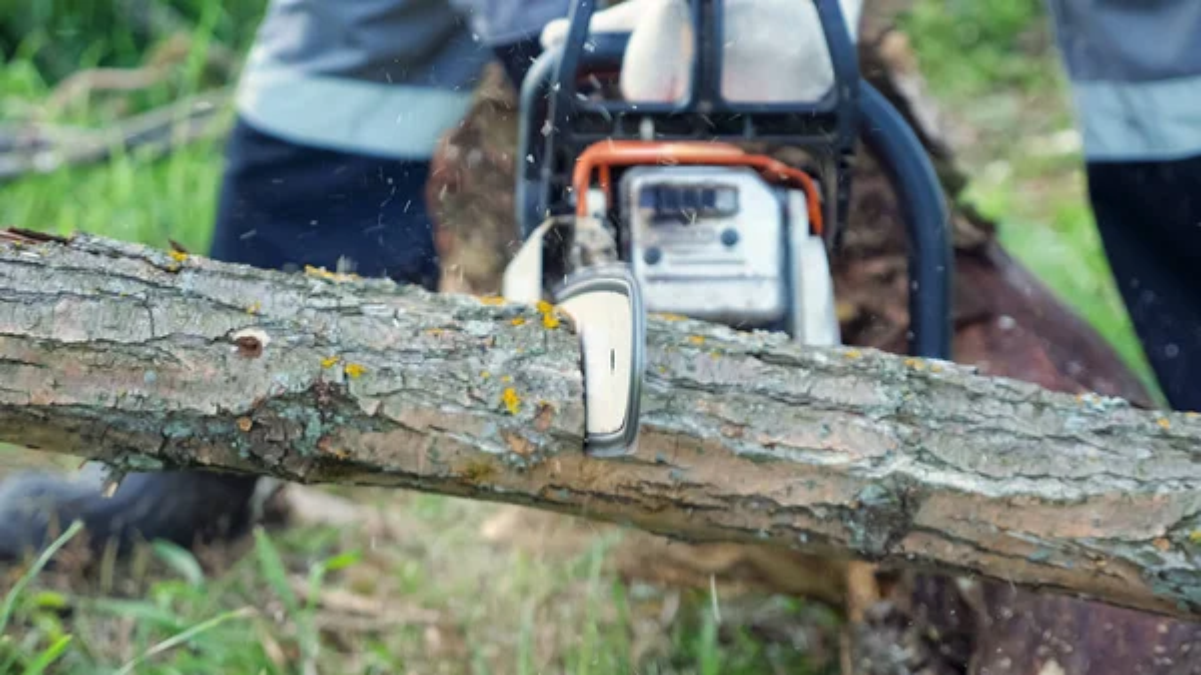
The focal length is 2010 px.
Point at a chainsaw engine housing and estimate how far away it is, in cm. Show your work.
Pixel: (709, 243)
Opposite edges: (621, 183), (789, 293)
Size in the image = sqrt((789 - 621)^2 + (293 - 183)^2) = 201 px
Real size: about 11.0 cm
Depth = focal length * real size / size in the image = 2010 * 11.0 / 201 = 110.0 cm
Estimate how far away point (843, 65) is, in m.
1.059
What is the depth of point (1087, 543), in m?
1.017
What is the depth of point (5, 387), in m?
0.946
